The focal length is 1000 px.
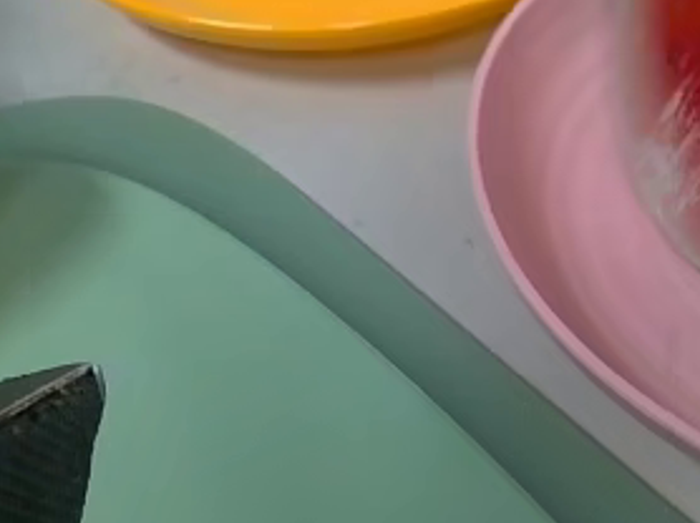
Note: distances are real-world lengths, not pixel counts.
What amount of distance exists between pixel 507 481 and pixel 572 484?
0.041 feet

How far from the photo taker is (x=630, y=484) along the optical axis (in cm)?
17.7

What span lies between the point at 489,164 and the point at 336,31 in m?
0.069

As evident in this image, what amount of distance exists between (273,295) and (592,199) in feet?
0.242

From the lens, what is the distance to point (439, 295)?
0.212m

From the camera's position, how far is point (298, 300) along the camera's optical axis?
212mm

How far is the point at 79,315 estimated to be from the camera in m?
0.213

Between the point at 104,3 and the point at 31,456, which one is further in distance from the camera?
the point at 104,3

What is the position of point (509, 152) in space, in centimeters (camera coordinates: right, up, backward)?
(3.6, 2.4, -22.4)

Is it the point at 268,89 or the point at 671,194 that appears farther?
the point at 268,89

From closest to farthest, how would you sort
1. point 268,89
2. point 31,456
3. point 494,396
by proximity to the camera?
point 31,456 → point 494,396 → point 268,89

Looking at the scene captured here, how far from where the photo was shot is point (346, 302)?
21.3cm

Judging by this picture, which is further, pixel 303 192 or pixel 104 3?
pixel 104 3

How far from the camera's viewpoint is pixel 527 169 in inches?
8.84

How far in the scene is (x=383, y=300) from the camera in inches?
8.36

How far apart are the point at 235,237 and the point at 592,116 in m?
0.087

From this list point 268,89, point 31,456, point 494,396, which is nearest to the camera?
point 31,456

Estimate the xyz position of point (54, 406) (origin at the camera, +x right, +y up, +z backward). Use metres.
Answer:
(-0.027, -0.013, -0.088)

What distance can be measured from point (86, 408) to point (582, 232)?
14.3cm

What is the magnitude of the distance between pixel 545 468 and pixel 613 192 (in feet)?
0.234

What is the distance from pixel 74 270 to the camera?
8.76 inches

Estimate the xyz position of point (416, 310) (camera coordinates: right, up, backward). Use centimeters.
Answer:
(1.4, -1.1, -20.9)

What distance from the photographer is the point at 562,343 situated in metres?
0.178
